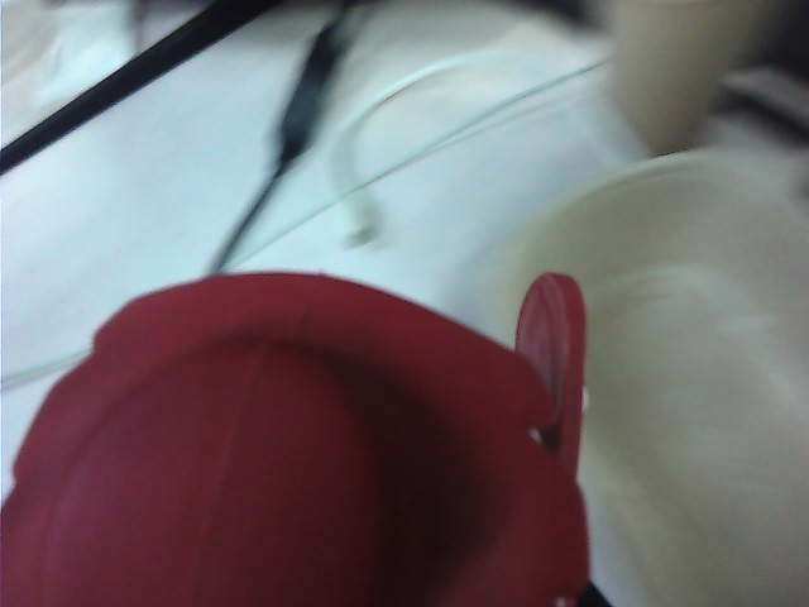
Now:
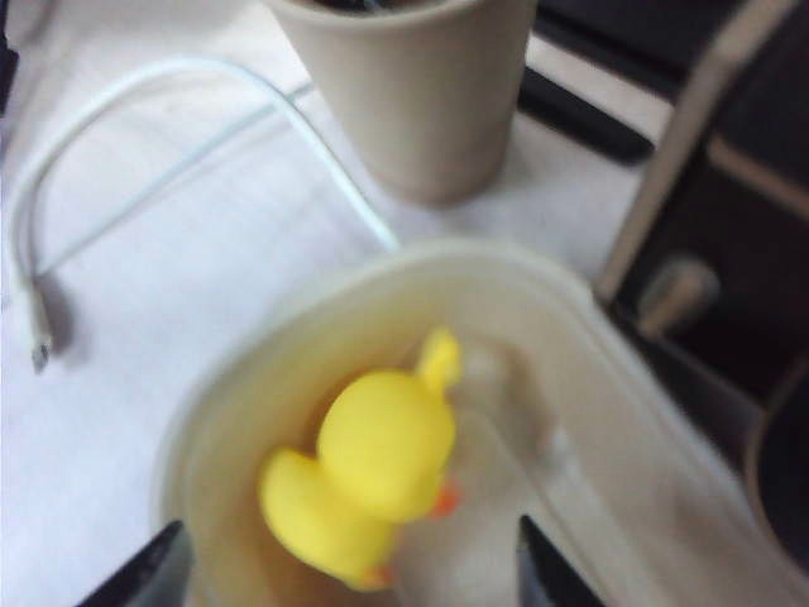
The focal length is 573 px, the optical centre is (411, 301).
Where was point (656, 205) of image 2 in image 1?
out of view
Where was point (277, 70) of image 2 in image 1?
[538, 67]
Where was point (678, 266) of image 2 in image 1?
out of view
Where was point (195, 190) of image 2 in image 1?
[472, 142]
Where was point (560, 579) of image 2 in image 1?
on the gripper
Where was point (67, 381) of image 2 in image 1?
[374, 257]
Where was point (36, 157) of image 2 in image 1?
[351, 117]
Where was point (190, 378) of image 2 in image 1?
[468, 261]
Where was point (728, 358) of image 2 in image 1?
out of view
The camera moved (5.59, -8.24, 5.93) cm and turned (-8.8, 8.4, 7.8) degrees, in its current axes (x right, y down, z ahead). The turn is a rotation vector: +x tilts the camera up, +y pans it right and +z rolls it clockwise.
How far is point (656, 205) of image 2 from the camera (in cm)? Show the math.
Same point in image 1: out of view, so can't triangulate
Depth ≈ 8.9 cm
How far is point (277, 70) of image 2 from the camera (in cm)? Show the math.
Same point in image 1: (538, 67)
Lens distortion: small
Corrected for the turn = (538, 67) rotated by (8.8, -8.4, -7.8) degrees = (418, -49)
Parallax in x = 418 − 277 = 141 px
Pixels from centre = 418 − 411 = 7 px
Depth = (focal length × move right − pixels from centre × move ahead) ÷ parallax = (573 × 5.59 − 7 × 5.93) ÷ 141 = (3203.07 − 41.51) ÷ 141 = 3161.56 ÷ 141 = 22.4 cm
